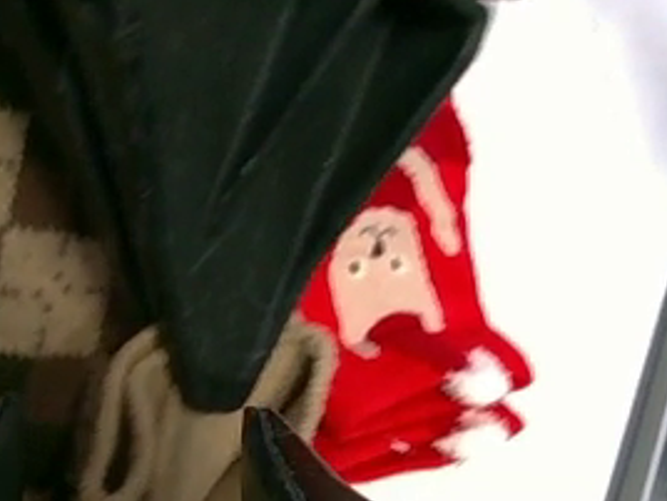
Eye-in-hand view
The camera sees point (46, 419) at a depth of 165 millimeters.
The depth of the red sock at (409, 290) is 251 millimeters.
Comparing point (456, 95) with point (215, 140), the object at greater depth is point (456, 95).
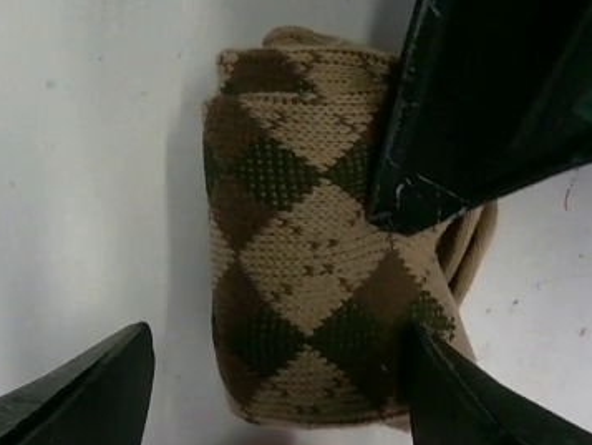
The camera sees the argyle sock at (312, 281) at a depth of 137 millimeters.
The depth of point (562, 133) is 122 millimeters.
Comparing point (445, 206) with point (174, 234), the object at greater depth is point (174, 234).
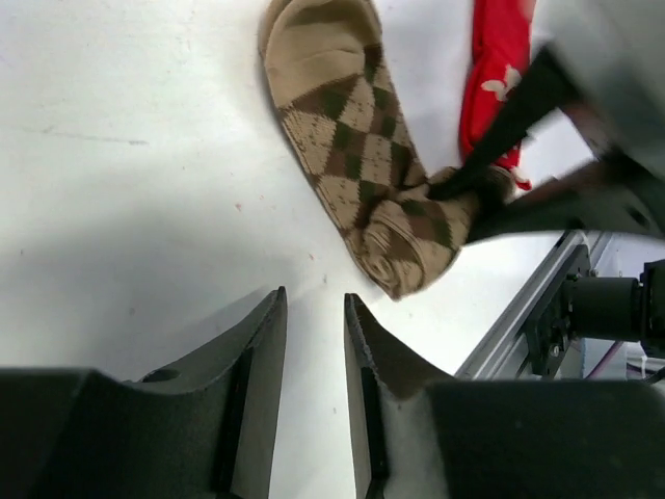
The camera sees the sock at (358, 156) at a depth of 198 millimeters.
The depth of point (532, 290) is 381 millimeters.
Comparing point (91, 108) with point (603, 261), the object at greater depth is point (603, 261).
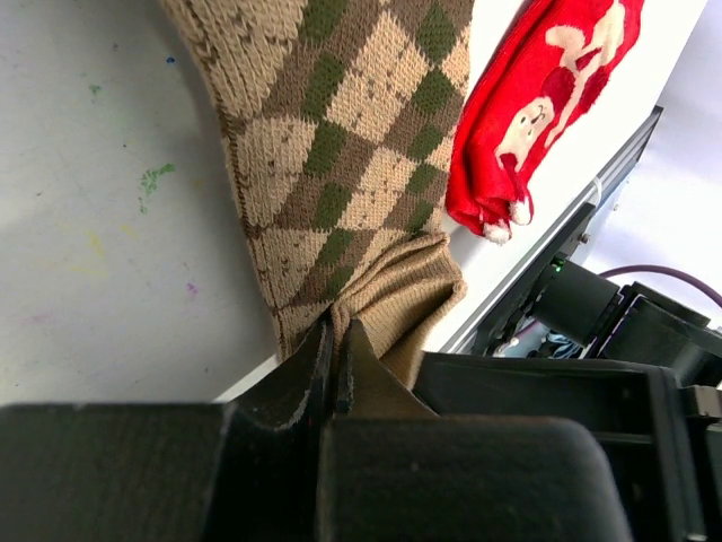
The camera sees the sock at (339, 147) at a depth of 100 millimeters.
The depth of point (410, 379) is 155 millimeters.
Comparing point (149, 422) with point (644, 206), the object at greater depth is point (644, 206).
